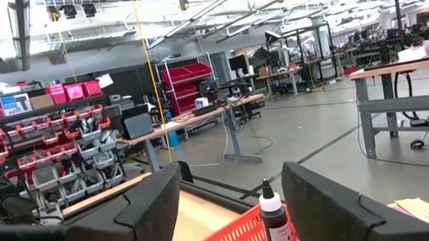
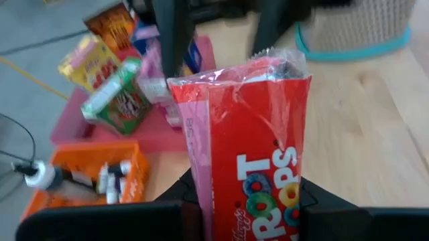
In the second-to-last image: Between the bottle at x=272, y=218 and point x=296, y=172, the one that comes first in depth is point x=296, y=172.
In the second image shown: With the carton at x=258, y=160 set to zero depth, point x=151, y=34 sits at 0.21 m.
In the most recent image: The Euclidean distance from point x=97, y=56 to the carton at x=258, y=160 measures 0.36 m.
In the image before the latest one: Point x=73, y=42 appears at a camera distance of 4.62 m.
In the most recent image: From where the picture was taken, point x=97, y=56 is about 0.34 m away.
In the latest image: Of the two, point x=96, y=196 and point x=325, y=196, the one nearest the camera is point x=325, y=196.
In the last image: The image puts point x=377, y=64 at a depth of 0.31 m.
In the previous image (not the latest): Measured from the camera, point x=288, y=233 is 0.34 m away.
